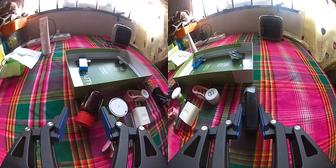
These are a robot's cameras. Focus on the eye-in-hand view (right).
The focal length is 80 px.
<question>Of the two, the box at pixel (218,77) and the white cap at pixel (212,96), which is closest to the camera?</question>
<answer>the white cap</answer>
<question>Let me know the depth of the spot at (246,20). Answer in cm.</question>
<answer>about 44.0 cm</answer>
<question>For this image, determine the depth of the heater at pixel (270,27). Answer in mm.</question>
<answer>about 294 mm</answer>
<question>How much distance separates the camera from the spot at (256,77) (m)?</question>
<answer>about 0.175 m</answer>
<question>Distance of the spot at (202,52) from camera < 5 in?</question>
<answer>no</answer>
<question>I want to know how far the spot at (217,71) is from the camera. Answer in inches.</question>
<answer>about 5.5 in</answer>
